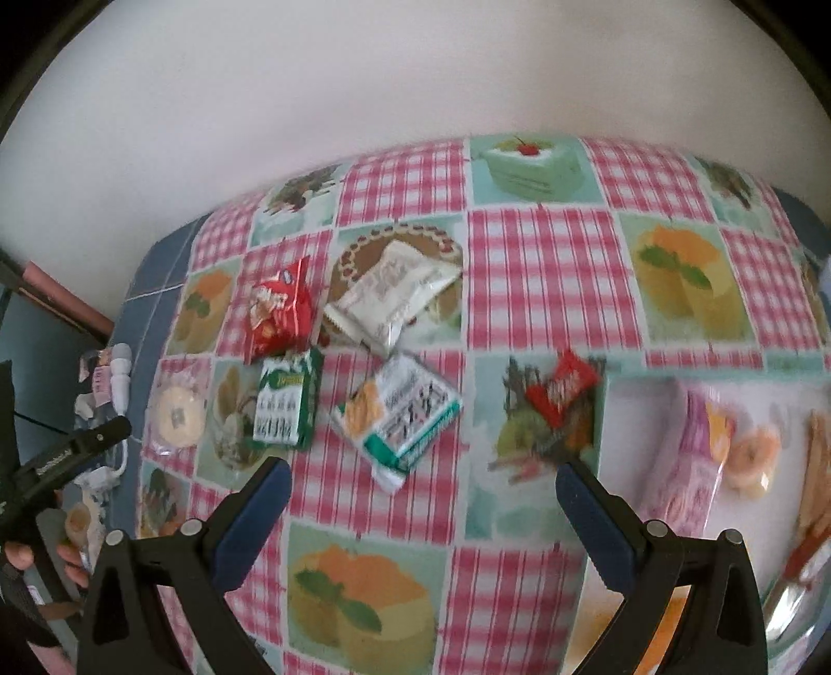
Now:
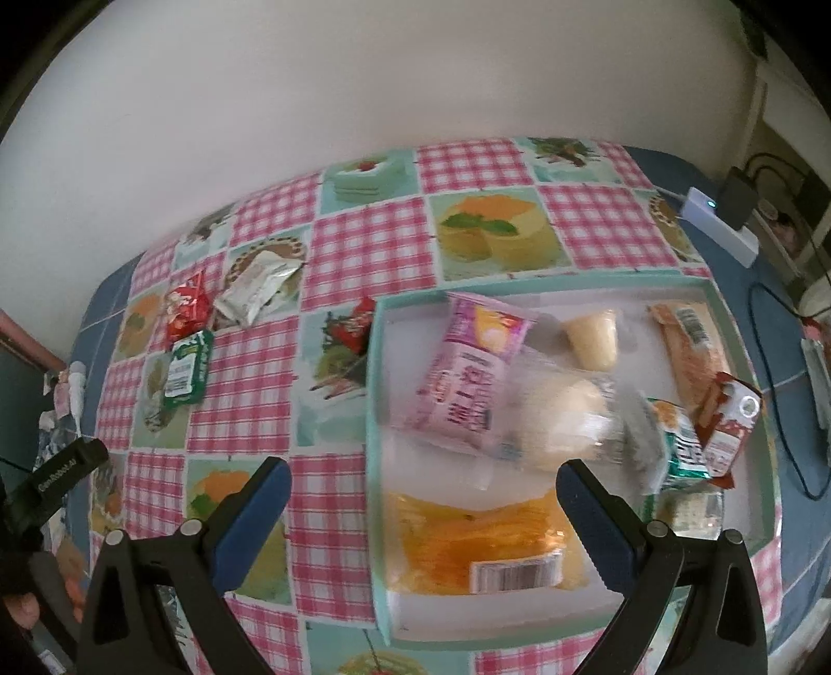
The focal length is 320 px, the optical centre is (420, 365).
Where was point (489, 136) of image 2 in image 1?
[654, 142]
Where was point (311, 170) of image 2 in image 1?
[442, 137]
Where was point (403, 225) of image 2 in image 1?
[592, 245]
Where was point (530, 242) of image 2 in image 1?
[724, 303]
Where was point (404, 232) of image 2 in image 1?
[596, 256]
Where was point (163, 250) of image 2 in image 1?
[236, 216]
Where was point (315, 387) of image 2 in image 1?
[496, 465]
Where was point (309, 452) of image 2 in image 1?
[482, 547]
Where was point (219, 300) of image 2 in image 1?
[335, 307]
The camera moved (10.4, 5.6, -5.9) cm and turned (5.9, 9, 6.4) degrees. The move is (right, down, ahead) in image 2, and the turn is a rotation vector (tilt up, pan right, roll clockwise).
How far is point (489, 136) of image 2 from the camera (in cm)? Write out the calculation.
In image 1: (654, 142)
Lens distortion: too large to triangulate
Depth ≈ 33.2 cm
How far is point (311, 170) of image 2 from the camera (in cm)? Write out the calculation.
In image 1: (442, 137)
Lens distortion: too large to triangulate
Depth ≈ 36.8 cm
